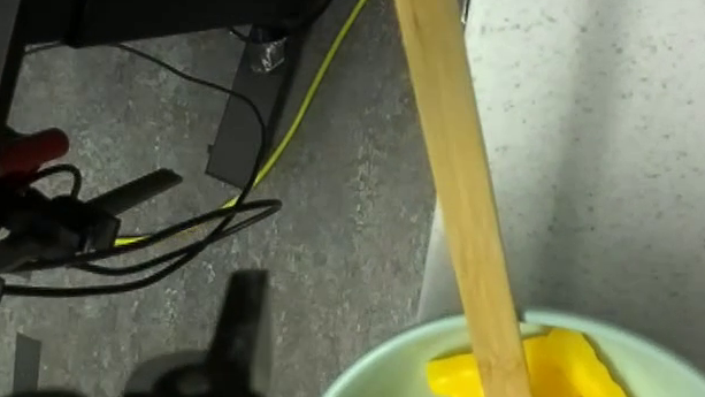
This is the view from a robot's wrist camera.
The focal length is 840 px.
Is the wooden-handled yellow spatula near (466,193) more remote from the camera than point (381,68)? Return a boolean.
false
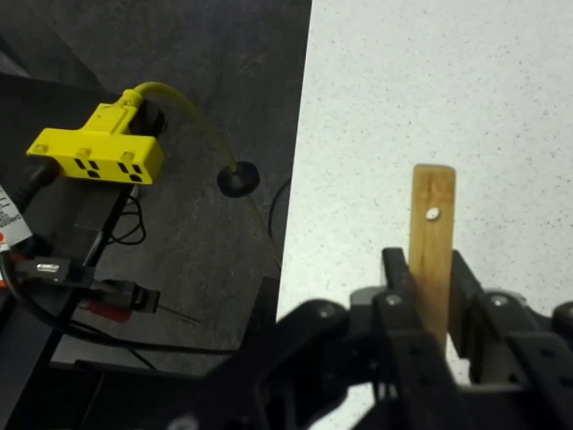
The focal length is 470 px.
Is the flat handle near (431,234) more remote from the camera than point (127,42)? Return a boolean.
false
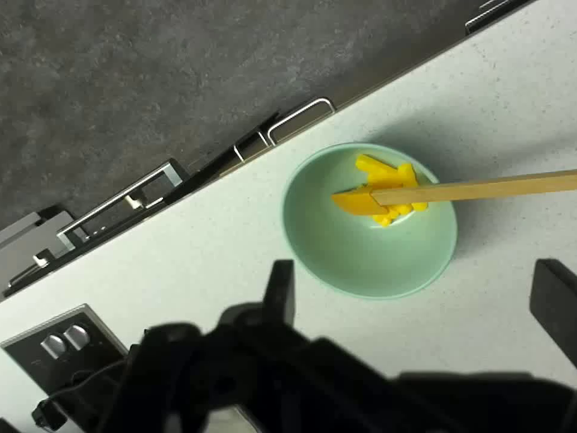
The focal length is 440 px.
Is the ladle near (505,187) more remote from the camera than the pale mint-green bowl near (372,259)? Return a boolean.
false
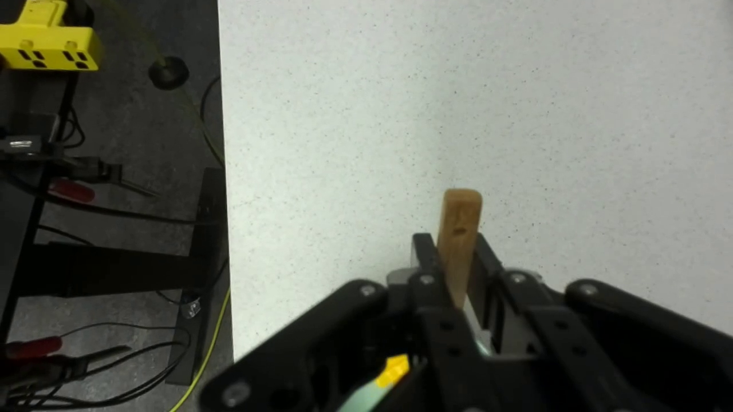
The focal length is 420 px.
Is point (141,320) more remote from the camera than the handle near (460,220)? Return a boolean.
true
